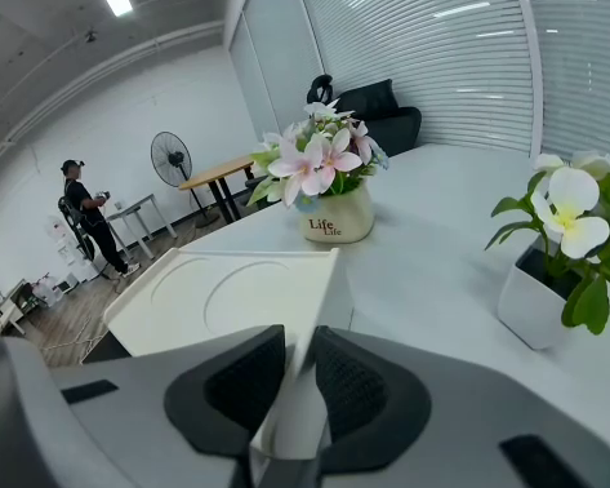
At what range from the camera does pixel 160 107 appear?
81.90 inches

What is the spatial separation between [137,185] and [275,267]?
11.515 feet

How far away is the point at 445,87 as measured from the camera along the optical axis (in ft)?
1.619

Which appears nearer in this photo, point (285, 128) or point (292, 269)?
point (292, 269)

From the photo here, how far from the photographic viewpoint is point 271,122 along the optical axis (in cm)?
206.0

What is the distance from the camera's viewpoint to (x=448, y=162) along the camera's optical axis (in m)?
0.463

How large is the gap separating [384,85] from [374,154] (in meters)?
0.740

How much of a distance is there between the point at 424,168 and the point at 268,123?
2.256 m

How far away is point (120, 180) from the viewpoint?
2222 millimetres

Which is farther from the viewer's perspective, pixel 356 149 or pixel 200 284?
pixel 356 149

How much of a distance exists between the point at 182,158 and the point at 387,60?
8.442 ft

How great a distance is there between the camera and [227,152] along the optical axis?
2.774m

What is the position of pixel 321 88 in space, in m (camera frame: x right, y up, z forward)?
(0.102, 0.896, 0.935)

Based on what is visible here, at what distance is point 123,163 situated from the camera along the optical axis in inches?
84.66

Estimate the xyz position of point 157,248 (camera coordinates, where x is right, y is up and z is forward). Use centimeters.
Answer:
(-212.3, -8.8, 241.8)

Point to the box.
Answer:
[230,298]

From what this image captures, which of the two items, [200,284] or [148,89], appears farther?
[148,89]

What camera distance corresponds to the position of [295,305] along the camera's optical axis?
0.431 feet
